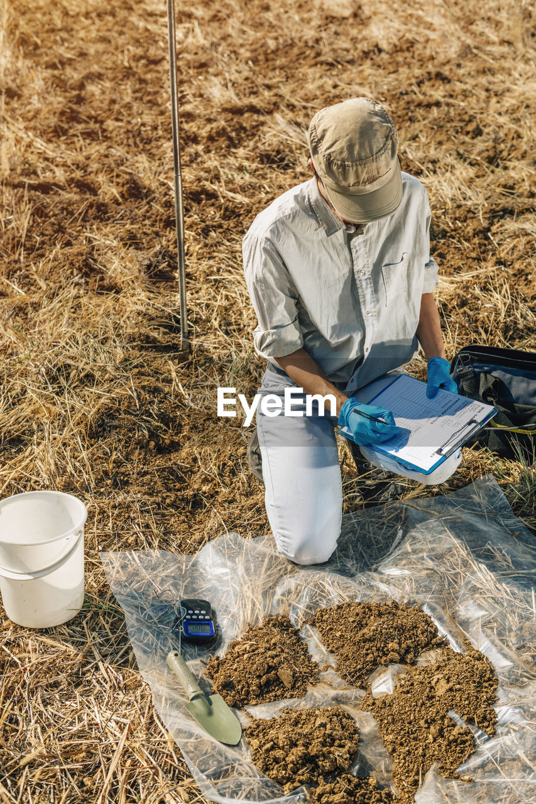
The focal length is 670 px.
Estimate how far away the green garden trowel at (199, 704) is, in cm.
189.1
